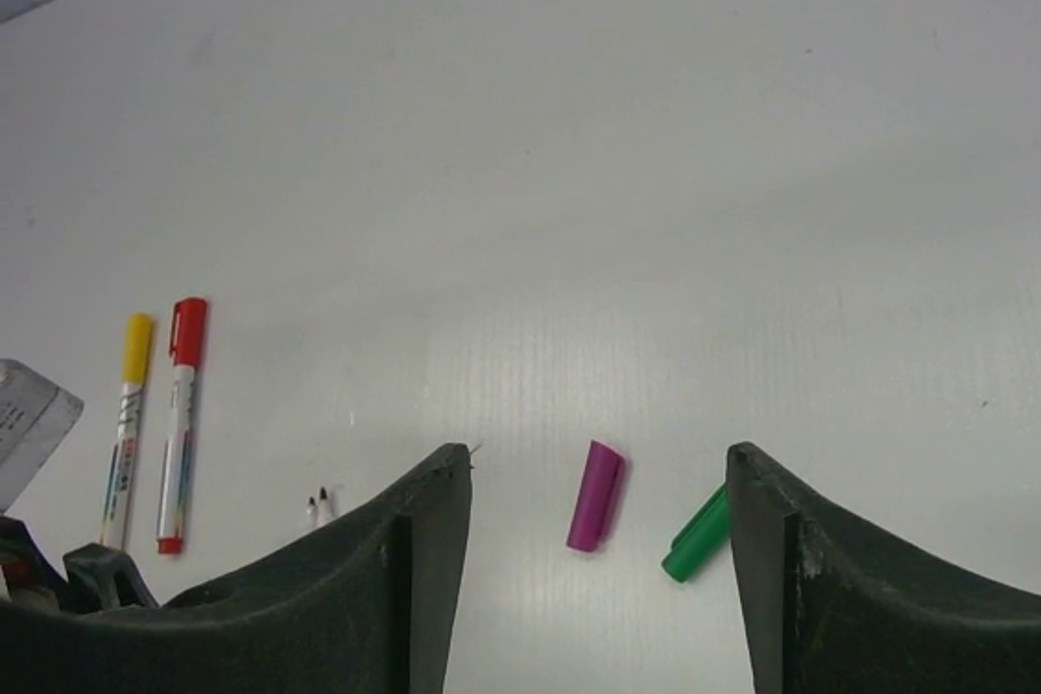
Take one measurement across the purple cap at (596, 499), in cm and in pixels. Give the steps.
True size: about 4.0 cm
Edge pixels: (583, 551), (609, 449)
Size in pixels = sqrt((609 - 583)^2 + (551 - 449)^2) = 105 px
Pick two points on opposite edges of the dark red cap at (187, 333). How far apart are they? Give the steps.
True size: about 3.9 cm
Edge pixels: (184, 365), (191, 297)
Size in pixels = sqrt((191 - 184)^2 + (365 - 297)^2) = 68 px
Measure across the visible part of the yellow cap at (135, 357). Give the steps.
True size: about 4.0 cm
Edge pixels: (133, 383), (141, 315)
Size in pixels = sqrt((141 - 133)^2 + (383 - 315)^2) = 68 px
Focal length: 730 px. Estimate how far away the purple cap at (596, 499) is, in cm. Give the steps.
Depth = focal length * true size / size in pixels = 730 * 4.0 / 105 = 27.8 cm
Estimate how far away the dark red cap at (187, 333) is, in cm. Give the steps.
Depth = focal length * true size / size in pixels = 730 * 3.9 / 68 = 41.9 cm
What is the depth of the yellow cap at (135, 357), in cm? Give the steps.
Depth = focal length * true size / size in pixels = 730 * 4.0 / 68 = 42.9 cm
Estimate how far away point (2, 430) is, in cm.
20.2
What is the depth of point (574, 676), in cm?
26.8
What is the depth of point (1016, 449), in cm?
23.2
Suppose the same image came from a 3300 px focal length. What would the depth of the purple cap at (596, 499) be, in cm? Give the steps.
Depth = focal length * true size / size in pixels = 3300 * 4.0 / 105 = 125.7 cm
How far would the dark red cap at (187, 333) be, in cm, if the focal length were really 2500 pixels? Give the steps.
Depth = focal length * true size / size in pixels = 2500 * 3.9 / 68 = 143.4 cm
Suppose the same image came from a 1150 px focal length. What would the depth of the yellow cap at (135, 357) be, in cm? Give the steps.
Depth = focal length * true size / size in pixels = 1150 * 4.0 / 68 = 67.6 cm
